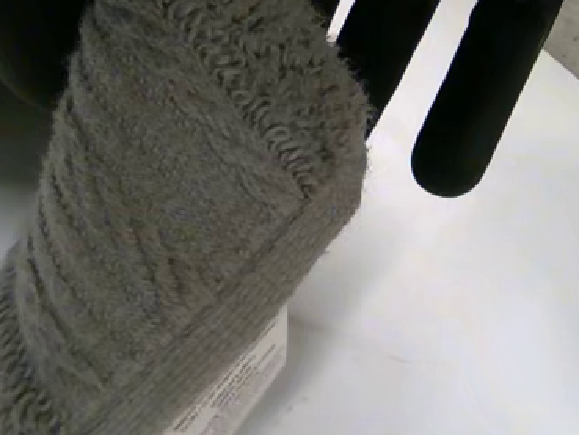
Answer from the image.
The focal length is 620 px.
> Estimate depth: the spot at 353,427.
8.0 in
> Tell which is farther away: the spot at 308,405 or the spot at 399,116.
the spot at 399,116
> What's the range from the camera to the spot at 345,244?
10.3 in
